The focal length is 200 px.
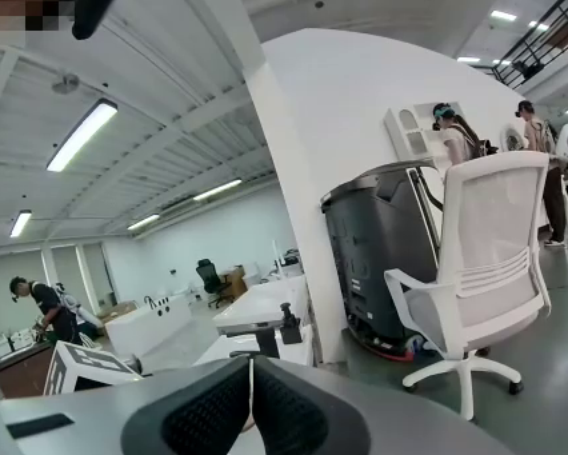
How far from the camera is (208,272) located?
4418 millimetres

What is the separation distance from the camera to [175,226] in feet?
16.65

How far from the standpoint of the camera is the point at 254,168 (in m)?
4.48

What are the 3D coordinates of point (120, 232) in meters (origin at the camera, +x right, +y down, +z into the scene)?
(-4.941, 0.001, 4.999)

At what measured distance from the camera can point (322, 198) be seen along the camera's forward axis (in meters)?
1.43

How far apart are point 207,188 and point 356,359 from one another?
4.40 metres

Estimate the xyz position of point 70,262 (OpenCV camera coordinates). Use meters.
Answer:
(-5.230, 0.644, 3.298)

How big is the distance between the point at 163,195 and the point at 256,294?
400.3cm

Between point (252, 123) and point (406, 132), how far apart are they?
6.787 ft

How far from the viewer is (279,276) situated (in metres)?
1.88

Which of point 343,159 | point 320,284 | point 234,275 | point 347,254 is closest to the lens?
point 347,254

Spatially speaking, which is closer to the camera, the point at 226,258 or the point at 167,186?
the point at 167,186

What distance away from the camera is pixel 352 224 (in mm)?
1170

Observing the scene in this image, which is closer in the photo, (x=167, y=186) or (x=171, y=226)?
(x=167, y=186)

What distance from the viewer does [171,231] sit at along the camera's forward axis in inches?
199.58

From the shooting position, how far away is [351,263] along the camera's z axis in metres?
1.24

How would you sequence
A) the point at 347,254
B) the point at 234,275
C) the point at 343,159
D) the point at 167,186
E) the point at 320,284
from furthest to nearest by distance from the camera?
the point at 234,275 → the point at 167,186 → the point at 343,159 → the point at 320,284 → the point at 347,254

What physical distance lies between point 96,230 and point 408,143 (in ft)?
22.13

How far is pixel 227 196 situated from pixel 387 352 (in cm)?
476.8

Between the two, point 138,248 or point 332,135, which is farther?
point 138,248

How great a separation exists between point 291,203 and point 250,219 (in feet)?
11.77

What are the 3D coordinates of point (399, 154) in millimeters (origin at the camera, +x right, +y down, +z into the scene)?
(1332, -866, 2215)

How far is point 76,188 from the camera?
91.24 inches
